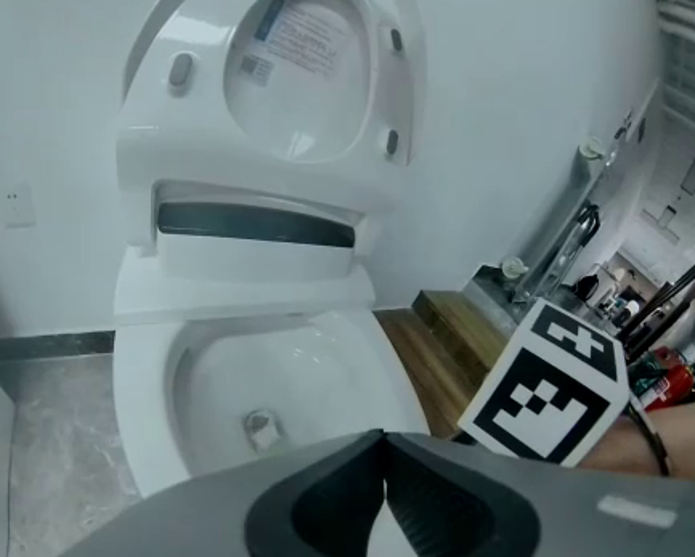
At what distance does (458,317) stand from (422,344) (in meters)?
0.243

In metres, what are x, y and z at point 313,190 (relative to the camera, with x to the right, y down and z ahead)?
(-0.049, -0.128, 0.347)

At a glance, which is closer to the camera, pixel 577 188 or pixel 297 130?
pixel 297 130

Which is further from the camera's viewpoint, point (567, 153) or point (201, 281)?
point (567, 153)

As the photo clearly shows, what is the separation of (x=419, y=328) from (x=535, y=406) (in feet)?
3.237

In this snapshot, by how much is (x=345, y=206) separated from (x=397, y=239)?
48.6 centimetres

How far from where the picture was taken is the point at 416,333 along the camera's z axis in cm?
99.4

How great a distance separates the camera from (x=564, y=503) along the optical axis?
0.030m

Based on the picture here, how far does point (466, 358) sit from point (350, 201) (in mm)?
840

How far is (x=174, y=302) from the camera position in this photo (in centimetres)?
28.5

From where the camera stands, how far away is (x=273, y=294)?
14.28 inches

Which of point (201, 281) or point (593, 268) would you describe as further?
point (593, 268)

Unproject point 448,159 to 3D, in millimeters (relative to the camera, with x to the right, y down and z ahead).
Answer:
(311, -387, 706)

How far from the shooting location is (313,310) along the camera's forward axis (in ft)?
1.343

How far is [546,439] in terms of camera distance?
8.0 cm

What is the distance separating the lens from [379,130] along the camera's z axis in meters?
0.355

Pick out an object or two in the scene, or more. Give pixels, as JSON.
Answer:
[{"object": "white plastic lid", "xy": [308, 50]}]

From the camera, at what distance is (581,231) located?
1.004 m
